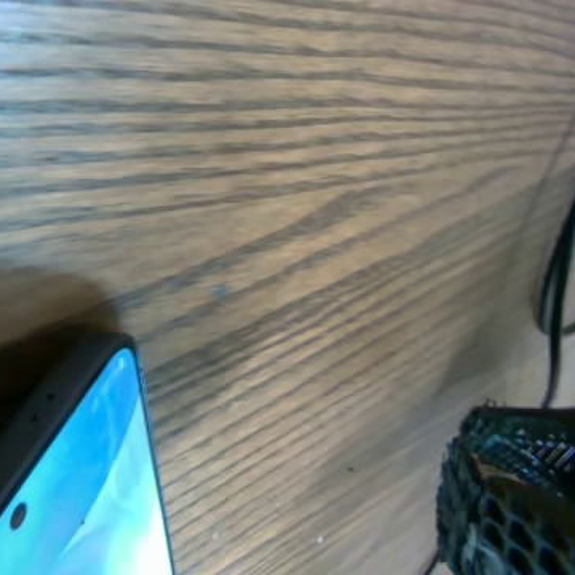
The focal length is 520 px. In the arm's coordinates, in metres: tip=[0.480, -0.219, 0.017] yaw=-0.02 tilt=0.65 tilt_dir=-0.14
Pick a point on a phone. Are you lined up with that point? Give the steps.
Phone: pixel (53, 511)
Where the gripper would land if lowered vertically: (147, 391)
Gap right in the picture ~ -0.029 m
Gap up in the picture ~ 0.005 m, ignoring height (the point only appears below the landing spot because of the viewpoint)
Picture right, in the arm's axes = (cos(yaw), sin(yaw)) = (cos(-0.02), sin(-0.02)) = (1.000, -0.020)
Picture up, in the arm's axes = (-sin(yaw), cos(yaw)) = (0.020, 1.000)
Move = gap right * picture right + gap up * picture up = -0.029 * (1.000, -0.020) + 0.005 * (0.020, 1.000) = (-0.029, 0.006) m
Target = tip + move = (0.480, -0.219) + (-0.029, 0.006) = (0.451, -0.213) m
Length of the move = sqrt((-0.029)**2 + 0.006**2) = 0.030 m
Lined up (within 0.02 m)? 0.030 >= 0.02, so no
